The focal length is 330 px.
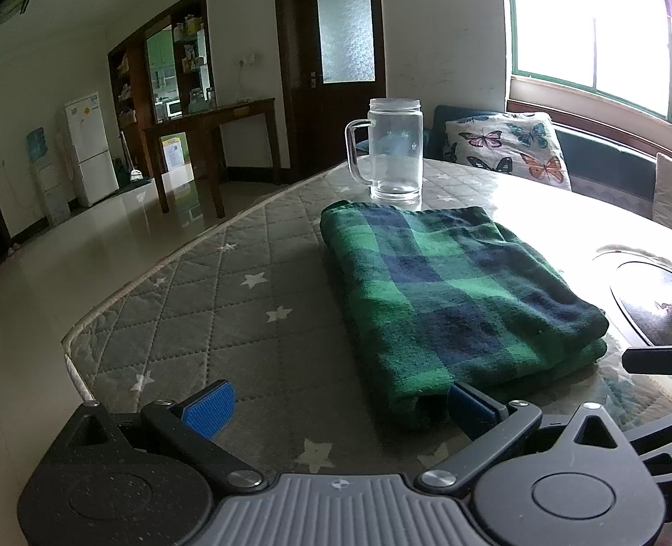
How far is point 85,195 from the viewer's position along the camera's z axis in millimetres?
3285

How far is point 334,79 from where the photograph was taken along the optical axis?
2.468 m

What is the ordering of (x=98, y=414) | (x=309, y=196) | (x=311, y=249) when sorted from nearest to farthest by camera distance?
1. (x=98, y=414)
2. (x=311, y=249)
3. (x=309, y=196)

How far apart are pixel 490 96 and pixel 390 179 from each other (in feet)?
5.730

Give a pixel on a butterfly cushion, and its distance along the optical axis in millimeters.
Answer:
(508, 143), 1401 millimeters

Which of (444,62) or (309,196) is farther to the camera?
(444,62)

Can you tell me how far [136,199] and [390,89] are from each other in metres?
2.927

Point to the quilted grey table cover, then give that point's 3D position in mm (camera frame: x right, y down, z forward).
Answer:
[214, 310], at (-107, 31, 277)

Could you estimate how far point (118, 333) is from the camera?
0.839 ft

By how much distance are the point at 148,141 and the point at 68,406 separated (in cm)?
230.7

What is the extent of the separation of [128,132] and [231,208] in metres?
2.895

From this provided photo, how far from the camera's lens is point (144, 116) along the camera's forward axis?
3.668m

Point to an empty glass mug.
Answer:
[390,147]

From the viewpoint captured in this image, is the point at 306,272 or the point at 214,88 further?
the point at 214,88

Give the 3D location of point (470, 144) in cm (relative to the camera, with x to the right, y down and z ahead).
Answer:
(66.3, -65.4, 147.9)

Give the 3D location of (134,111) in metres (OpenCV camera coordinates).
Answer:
(-2.781, -2.309, 3.599)

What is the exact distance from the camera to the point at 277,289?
296 millimetres

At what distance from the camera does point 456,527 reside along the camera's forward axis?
43 mm

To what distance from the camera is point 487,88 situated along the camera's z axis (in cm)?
164.0

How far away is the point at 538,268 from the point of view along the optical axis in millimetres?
229
